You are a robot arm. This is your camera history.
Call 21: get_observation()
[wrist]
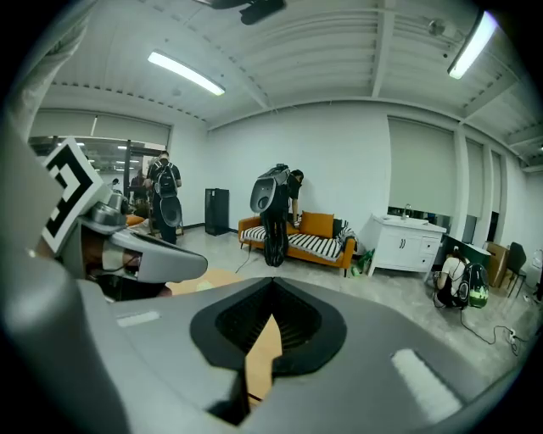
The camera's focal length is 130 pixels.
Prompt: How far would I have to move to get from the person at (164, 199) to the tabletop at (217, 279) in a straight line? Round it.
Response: 166cm

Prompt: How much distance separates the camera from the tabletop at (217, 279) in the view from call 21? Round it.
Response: 71cm

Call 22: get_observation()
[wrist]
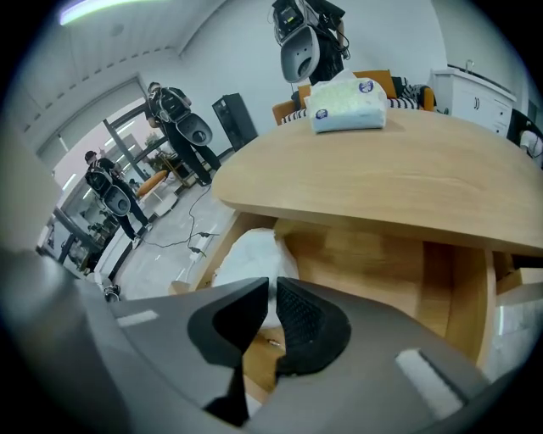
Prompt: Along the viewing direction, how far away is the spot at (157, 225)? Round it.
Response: 155cm

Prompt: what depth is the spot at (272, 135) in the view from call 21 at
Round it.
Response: 222cm

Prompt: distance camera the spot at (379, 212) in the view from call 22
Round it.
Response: 7cm

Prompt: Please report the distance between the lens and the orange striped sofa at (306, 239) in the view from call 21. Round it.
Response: 171cm

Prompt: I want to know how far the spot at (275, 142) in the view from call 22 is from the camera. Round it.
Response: 27cm

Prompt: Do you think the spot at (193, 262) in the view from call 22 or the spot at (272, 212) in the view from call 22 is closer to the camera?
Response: the spot at (272, 212) in the view from call 22

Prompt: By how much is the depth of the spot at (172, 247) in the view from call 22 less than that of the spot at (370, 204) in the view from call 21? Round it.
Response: 70cm

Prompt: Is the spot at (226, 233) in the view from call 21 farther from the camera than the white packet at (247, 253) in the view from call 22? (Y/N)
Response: Y

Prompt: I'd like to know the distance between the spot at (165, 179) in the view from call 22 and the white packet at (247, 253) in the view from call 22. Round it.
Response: 273cm

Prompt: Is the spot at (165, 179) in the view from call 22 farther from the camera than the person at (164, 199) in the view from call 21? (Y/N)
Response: Y

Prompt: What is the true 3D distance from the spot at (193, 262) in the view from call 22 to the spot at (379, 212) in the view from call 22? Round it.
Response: 97cm

